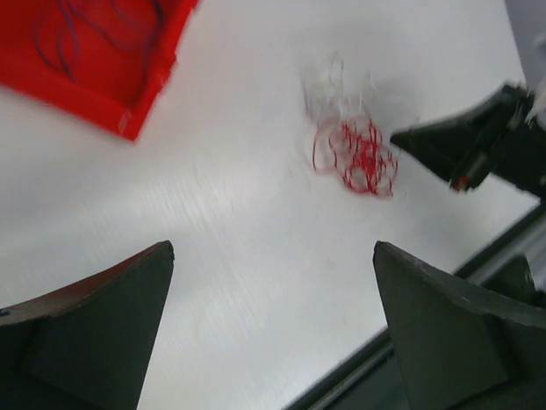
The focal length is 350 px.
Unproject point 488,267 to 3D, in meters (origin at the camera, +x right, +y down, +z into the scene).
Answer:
(0.333, 0.096, 0.523)

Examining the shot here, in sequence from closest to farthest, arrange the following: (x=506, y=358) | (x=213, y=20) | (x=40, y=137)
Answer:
(x=506, y=358)
(x=40, y=137)
(x=213, y=20)

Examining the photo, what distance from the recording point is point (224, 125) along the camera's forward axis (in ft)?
1.159

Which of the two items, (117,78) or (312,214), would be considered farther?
(312,214)

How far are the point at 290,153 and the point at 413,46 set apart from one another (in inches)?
9.90

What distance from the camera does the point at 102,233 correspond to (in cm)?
30.3

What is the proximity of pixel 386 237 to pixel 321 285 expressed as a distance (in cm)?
11.3

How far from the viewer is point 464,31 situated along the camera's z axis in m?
0.519

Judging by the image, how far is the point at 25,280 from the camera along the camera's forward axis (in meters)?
0.278

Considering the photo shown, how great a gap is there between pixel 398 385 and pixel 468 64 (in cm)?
47.7

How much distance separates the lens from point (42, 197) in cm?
28.5

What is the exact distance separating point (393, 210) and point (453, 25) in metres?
0.301

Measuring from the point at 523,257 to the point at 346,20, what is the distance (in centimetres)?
47.1

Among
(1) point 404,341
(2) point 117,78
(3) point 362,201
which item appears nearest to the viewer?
(1) point 404,341

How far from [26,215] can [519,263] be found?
66.8 cm

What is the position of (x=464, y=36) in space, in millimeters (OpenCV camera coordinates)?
(292, -256, 518)

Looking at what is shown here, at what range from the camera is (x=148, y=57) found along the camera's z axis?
31.7 centimetres

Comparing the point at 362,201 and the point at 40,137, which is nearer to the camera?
the point at 40,137

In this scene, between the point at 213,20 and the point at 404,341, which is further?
the point at 213,20

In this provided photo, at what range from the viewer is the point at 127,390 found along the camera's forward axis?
104 mm

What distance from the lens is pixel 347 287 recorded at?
0.414 meters

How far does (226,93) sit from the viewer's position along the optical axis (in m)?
0.355

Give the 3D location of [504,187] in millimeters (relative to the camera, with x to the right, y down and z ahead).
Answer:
(376, -29, 552)
